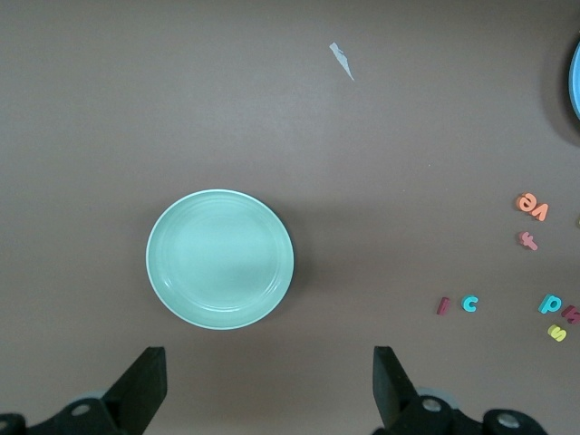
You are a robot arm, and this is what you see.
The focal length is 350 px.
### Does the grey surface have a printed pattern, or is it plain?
The grey surface is plain, with no printed pattern.

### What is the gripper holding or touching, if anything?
The gripper isn't holding anything; its dark fingers are apart with nothing gripped between them.

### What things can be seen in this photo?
Teal plate, small colourful letters, pale scrap, blue rounded object at the edge, black gripper fingers, grey surface

### Give the depth of the table at pixel column 109, row 109 relative to the camera.
454 millimetres

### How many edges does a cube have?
12 edges

